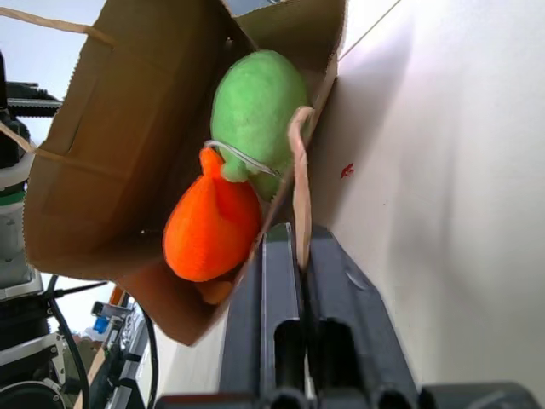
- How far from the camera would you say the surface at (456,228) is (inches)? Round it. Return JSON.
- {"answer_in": 5}
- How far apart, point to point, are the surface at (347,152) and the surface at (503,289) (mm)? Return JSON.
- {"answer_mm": 127}
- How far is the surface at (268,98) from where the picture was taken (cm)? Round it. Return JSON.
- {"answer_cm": 18}
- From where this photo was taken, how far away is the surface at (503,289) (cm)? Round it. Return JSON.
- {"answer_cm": 11}
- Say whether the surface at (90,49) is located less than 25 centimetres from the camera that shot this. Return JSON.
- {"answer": true}
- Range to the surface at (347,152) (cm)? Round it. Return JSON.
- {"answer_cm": 21}
